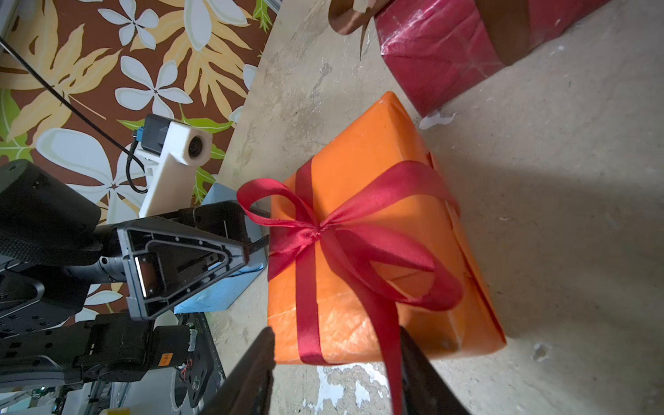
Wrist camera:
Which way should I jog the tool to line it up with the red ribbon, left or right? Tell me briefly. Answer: Looks like right.
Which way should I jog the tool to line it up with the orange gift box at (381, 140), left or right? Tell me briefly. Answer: Looks like right.
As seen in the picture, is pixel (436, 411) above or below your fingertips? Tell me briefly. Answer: In the picture, pixel (436, 411) is below the fingertips.
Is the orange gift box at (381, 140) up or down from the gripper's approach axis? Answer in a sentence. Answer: Move up.
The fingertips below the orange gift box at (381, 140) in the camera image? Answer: Yes.
